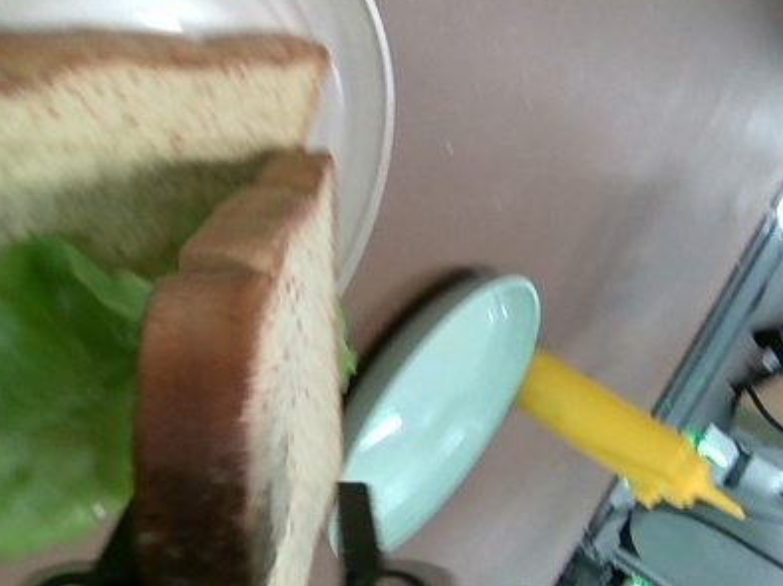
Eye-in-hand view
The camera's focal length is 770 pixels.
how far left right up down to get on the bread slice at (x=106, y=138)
Left: 3.9 centimetres / up: 8.4 centimetres.
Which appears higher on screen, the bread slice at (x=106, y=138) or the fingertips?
The bread slice at (x=106, y=138).
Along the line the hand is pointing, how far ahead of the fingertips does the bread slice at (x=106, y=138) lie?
3.8 centimetres.
